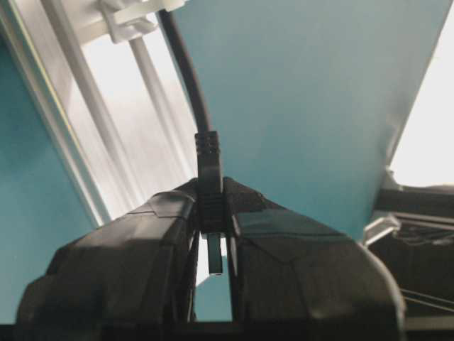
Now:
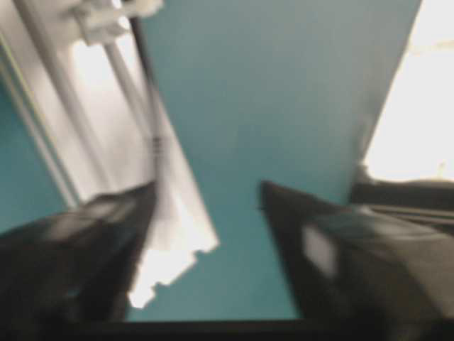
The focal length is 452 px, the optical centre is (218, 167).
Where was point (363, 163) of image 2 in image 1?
[390, 168]
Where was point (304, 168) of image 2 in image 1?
[331, 174]
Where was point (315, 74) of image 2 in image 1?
[343, 74]
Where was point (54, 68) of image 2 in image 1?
[79, 67]
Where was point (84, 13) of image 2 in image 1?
[112, 7]
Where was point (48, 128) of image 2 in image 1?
[71, 132]
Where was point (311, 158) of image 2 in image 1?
[338, 162]
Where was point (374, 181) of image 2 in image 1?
[400, 187]
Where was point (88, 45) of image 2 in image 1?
[114, 41]
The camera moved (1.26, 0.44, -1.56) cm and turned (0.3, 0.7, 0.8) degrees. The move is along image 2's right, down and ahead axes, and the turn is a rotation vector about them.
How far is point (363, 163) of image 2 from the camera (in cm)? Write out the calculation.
Match in image 1: (390, 168)
Lens distortion: small
Without the rotation = (390, 168) rotated by (-0.3, -0.7, -0.8) degrees = (384, 168)
Parallax in x = 384 - 363 = 21 px
Pixels from centre = 384 - 218 = 166 px
Depth = (focal length * move right - pixels from centre * move ahead) / parallax = (452 * 1.26 - 166 * (-1.56)) / 21 = (569.52 - (-258.96)) / 21 = 828.48 / 21 = 39.5 cm
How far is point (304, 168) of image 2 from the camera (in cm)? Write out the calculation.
Match in image 1: (331, 174)
Lens distortion: small
Without the rotation = (331, 174) rotated by (-0.3, -0.7, -0.8) degrees = (325, 175)
Parallax in x = 325 - 304 = 21 px
Pixels from centre = 325 - 218 = 107 px
Depth = (focal length * move right - pixels from centre * move ahead) / parallax = (452 * 1.26 - 107 * (-1.56)) / 21 = (569.52 - (-166.92)) / 21 = 736.44 / 21 = 35.1 cm
